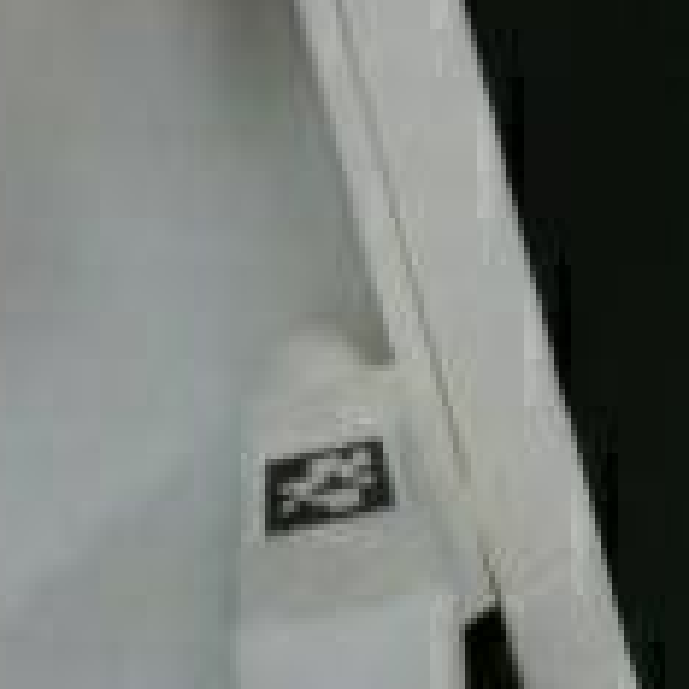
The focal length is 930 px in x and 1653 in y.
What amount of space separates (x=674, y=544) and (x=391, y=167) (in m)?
0.093

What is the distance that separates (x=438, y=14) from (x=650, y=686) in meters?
0.111

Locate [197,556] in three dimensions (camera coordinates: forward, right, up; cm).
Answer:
(21.2, -3.4, -2.7)

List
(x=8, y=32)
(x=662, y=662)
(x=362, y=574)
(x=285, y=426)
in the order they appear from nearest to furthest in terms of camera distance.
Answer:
(x=362, y=574) → (x=285, y=426) → (x=8, y=32) → (x=662, y=662)

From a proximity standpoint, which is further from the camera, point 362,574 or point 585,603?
point 585,603

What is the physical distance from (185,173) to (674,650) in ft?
0.427

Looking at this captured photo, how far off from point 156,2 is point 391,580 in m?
0.100

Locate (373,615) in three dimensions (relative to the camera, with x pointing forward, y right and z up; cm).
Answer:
(12.2, 0.4, -2.0)

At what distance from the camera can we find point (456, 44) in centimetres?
17.2

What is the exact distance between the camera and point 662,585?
22.1 centimetres

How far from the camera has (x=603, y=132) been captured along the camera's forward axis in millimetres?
205

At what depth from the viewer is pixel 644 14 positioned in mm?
202

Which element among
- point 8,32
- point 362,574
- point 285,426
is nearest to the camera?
point 362,574

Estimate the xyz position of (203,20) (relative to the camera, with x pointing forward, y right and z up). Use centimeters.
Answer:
(19.5, -3.0, 3.8)

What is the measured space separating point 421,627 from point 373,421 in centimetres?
4.7

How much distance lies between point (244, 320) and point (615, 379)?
0.084 meters

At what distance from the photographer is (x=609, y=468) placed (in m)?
0.216

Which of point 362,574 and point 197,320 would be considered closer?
point 362,574

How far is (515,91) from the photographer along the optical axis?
0.664 feet

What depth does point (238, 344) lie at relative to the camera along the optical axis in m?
0.205

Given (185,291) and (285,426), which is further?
(185,291)

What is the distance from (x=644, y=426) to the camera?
0.215 m

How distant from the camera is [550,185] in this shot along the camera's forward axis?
206mm
